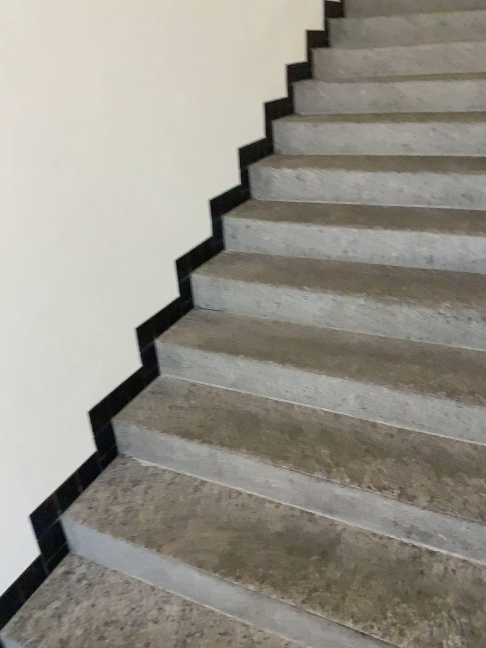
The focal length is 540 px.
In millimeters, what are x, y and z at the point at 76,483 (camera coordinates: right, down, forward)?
(-526, 528, 1707)

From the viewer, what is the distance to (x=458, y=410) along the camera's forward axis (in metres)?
1.59

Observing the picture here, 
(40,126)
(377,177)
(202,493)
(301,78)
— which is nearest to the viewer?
(40,126)

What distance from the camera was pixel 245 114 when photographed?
245 cm

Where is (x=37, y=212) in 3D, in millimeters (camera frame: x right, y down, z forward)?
(-535, -274, 1413)

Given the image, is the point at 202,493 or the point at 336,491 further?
the point at 202,493

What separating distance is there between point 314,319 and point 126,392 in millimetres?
722

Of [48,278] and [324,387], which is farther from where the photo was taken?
[324,387]

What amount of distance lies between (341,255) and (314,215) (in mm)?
248

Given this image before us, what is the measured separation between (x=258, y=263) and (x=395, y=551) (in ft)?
3.96

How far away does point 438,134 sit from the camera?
246 cm

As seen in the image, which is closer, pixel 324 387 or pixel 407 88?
pixel 324 387

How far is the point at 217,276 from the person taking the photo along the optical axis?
216cm

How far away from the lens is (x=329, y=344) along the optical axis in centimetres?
188

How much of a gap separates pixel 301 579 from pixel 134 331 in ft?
3.17

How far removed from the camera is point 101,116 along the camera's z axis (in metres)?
1.58

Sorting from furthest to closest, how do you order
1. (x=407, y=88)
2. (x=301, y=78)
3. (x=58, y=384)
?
1. (x=301, y=78)
2. (x=407, y=88)
3. (x=58, y=384)

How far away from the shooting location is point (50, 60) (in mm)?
1383

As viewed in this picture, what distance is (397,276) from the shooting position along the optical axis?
2.00 metres

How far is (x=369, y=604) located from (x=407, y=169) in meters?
1.75

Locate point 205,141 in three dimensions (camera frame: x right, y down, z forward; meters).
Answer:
(-0.15, -0.70, 2.16)

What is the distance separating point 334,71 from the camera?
2.95 metres

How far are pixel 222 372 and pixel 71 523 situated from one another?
69 cm
